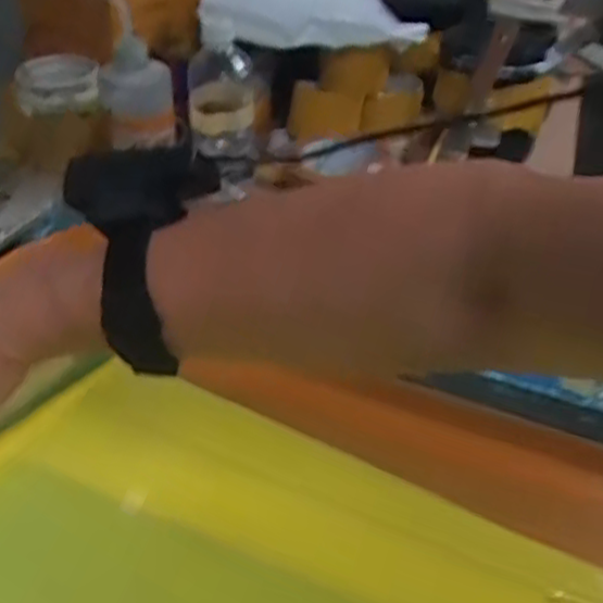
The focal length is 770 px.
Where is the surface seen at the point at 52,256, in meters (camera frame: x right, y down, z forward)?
(-0.116, -0.021, 0.360)

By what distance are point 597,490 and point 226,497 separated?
0.770ft

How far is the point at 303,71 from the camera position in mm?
865

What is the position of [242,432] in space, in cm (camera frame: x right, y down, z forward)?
(-3.9, 8.8, 51.8)

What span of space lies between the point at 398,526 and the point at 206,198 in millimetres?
235

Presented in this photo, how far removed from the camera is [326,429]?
52.0 cm

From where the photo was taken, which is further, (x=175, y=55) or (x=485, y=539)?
(x=175, y=55)

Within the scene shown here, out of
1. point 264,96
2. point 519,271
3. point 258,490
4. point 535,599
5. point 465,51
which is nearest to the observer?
point 519,271

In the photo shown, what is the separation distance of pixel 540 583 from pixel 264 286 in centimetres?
23.5

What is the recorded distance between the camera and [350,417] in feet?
1.663

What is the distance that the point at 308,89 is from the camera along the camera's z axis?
0.869m

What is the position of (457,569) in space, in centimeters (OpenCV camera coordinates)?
(9.1, 15.6, 44.8)

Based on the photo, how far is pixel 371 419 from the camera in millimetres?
507

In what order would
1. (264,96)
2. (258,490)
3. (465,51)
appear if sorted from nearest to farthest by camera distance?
(258,490)
(465,51)
(264,96)

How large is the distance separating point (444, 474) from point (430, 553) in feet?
0.208

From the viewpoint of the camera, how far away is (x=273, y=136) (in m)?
0.900

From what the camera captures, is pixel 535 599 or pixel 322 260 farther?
pixel 535 599

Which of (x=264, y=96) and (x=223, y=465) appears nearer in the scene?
(x=223, y=465)

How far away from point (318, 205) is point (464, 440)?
0.760ft

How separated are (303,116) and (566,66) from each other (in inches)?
13.56

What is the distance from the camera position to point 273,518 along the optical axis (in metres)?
0.477

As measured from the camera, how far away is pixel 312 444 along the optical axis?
20.40 inches

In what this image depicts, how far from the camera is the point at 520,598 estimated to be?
436mm
